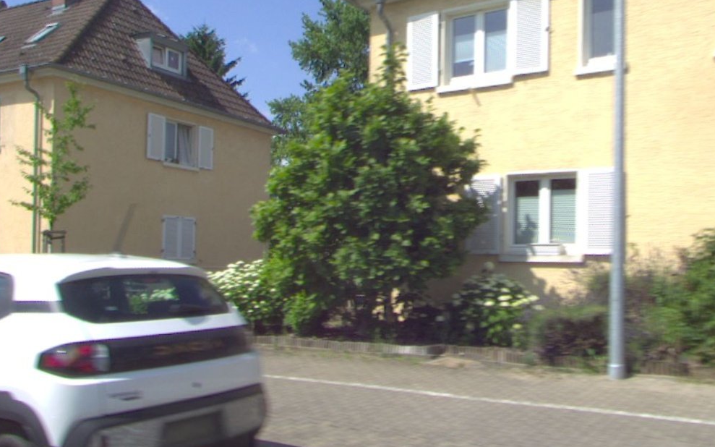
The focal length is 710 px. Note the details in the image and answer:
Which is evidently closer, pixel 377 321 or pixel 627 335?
pixel 627 335

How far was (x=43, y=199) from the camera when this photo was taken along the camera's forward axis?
1964 centimetres

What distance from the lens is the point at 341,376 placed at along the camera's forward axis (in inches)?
333

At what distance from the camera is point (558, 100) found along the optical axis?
37.7ft

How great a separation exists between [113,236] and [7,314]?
58.2ft

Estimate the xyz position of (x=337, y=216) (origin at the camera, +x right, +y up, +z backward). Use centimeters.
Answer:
(-27, 9, -1026)

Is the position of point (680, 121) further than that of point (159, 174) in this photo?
No

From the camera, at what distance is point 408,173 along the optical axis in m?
10.4

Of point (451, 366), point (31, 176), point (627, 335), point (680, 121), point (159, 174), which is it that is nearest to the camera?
point (627, 335)

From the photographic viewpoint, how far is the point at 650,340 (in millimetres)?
8307

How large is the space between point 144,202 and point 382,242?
13351mm

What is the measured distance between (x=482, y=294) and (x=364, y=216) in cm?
235

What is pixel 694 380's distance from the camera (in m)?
7.63

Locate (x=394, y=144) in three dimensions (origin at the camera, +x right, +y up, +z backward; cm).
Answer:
(57, 113, -1061)

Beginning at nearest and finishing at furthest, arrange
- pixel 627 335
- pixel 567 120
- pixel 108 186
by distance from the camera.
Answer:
pixel 627 335 < pixel 567 120 < pixel 108 186

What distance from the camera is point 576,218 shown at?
11341mm

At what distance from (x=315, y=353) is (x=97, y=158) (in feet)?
41.3

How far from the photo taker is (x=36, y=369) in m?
3.66

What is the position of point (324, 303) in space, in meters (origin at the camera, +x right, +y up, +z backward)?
(-0.48, -1.18, -10.91)

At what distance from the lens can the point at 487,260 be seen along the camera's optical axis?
1209 cm

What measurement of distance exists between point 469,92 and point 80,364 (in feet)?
32.5

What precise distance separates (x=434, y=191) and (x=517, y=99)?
7.27 feet

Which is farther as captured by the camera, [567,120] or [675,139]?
[567,120]
